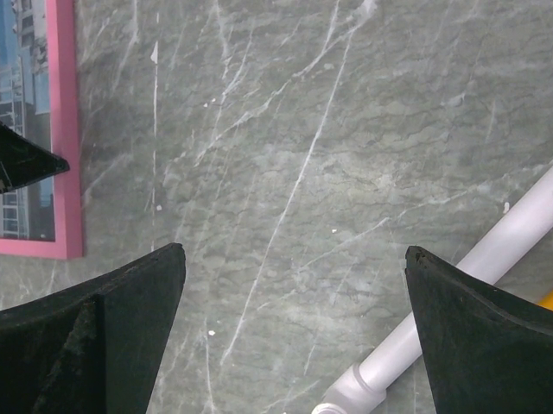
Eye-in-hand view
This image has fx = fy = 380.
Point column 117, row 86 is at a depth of 43.9 cm.
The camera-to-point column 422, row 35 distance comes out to 26.8 cm.
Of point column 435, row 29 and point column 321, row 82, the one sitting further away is point column 321, row 82.
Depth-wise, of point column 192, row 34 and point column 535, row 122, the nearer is point column 535, row 122.
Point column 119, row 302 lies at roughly 10.2 cm from the camera.
